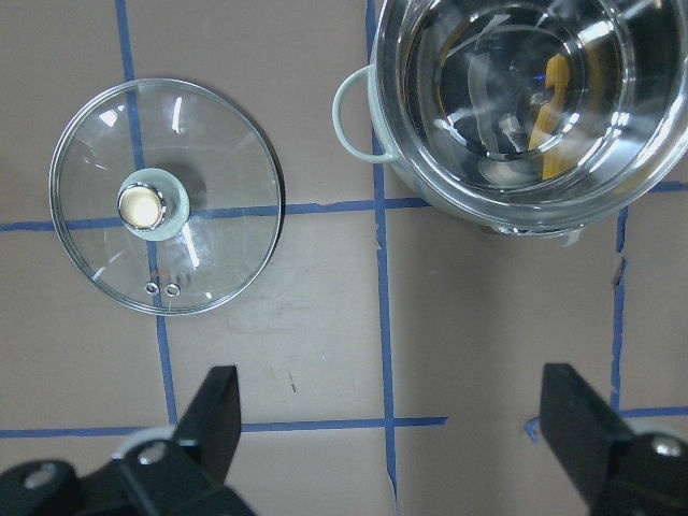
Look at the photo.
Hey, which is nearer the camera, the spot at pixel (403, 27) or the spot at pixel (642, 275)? The spot at pixel (403, 27)
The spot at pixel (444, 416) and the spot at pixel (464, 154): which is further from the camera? The spot at pixel (444, 416)
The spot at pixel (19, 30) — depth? 48.6 centimetres
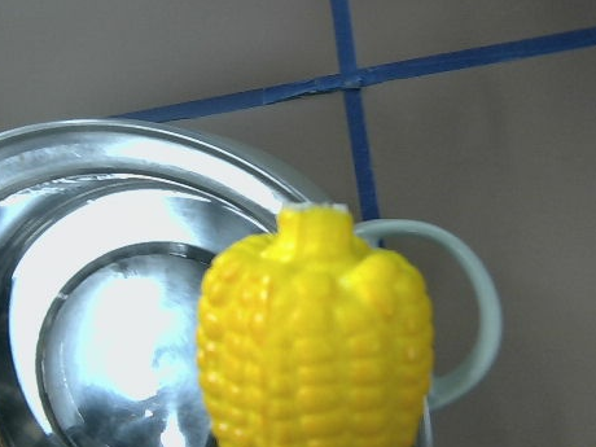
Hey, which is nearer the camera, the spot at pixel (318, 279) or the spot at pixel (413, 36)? The spot at pixel (318, 279)
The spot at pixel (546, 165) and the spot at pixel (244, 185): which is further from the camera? The spot at pixel (546, 165)
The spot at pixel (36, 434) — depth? 30.8 centimetres
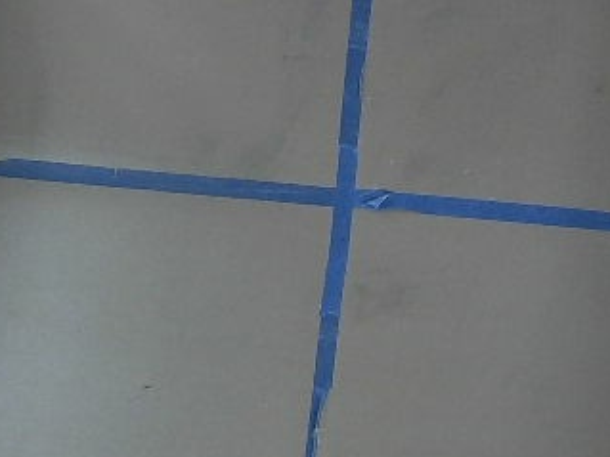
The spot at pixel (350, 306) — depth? 46.2 centimetres
